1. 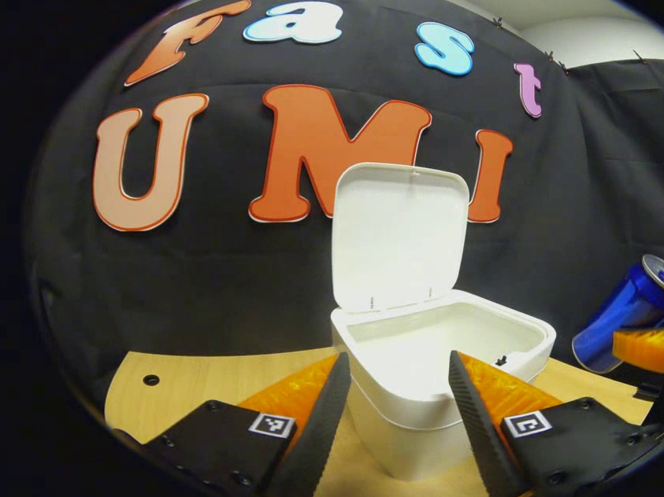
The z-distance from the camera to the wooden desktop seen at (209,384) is seventeen inches.
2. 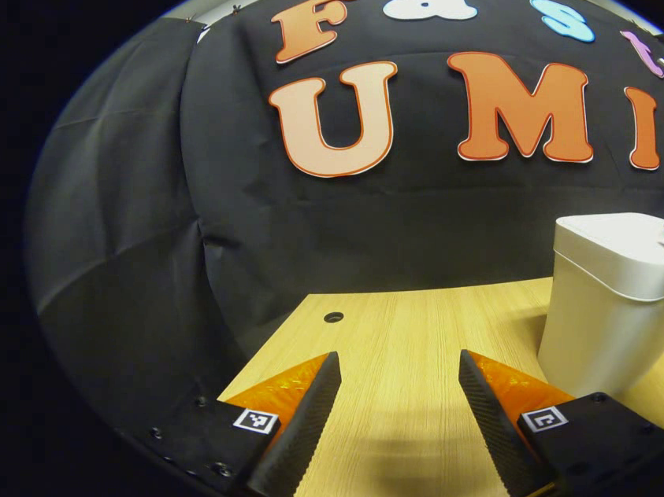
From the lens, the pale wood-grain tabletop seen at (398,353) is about seventeen inches away.
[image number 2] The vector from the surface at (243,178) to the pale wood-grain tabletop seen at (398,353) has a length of twenty-two inches.
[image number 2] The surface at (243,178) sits twenty-three inches from the camera.
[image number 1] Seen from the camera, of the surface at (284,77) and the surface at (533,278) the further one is the surface at (533,278).
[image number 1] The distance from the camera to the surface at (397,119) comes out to eighteen inches.
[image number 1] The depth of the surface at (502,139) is nineteen inches.
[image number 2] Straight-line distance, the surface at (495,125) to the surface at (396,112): eight inches.
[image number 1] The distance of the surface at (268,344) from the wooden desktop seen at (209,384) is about eight inches.
